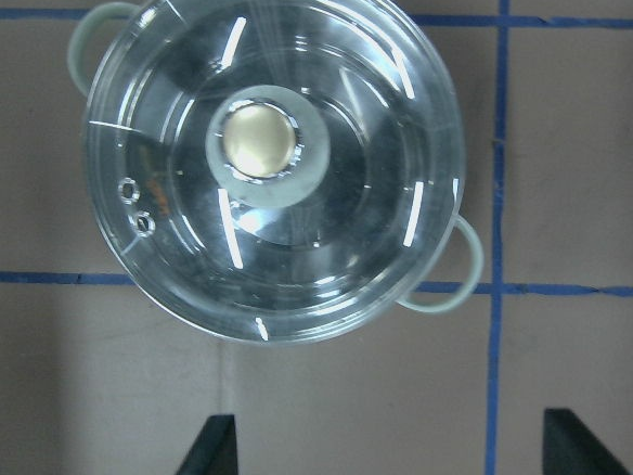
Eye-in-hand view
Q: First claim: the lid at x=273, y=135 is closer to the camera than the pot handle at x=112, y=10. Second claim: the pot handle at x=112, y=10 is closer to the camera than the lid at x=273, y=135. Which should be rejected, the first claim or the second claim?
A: the second claim
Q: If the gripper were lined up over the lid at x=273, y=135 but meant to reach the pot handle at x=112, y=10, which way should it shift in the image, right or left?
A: left
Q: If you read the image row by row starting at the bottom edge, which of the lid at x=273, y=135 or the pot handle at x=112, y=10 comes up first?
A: the lid
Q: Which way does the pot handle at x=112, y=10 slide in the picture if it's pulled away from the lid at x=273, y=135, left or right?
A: left
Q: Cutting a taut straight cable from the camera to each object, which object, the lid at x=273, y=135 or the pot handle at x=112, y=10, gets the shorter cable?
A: the lid
